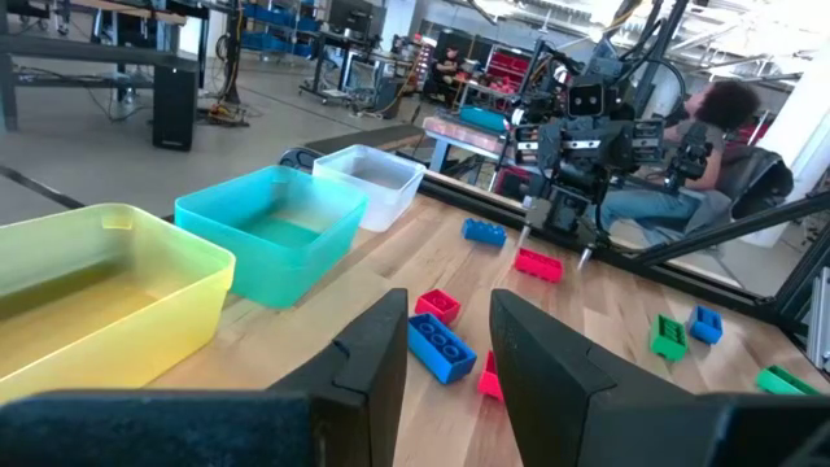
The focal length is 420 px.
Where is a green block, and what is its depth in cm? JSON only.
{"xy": [669, 344], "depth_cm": 46.7}
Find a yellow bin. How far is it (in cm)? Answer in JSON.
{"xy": [117, 280], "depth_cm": 33.4}
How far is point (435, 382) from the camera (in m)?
0.34
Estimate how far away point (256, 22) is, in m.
5.11
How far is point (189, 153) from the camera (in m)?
3.12
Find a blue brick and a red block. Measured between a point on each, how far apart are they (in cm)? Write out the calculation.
Blue brick: at (438, 349), depth ≈ 35.1 cm
Red block: at (537, 265), depth ≈ 58.1 cm
Gap in the image plane ≈ 15.8 cm
Depth gap = 58.1 - 35.1 = 23.0 cm
Straight-line distance = √(gap in the image plane² + depth gap²) = √(15.8² + 23.0²) = 27.9 cm
